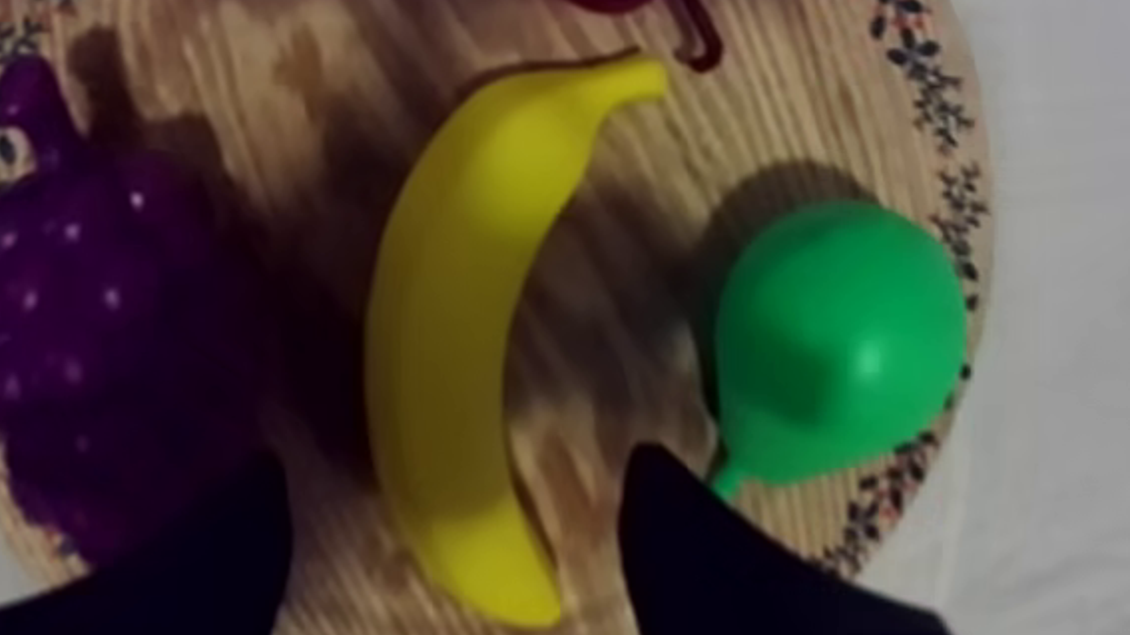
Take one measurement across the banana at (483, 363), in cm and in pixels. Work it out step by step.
True span ≈ 12.1 cm
Edges: (439, 584), (542, 72)
Span in pixels = √((542 - 439)² + (584 - 72)²) = 522 px
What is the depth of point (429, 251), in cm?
15.5
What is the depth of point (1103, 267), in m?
0.225
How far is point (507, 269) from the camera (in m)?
0.159
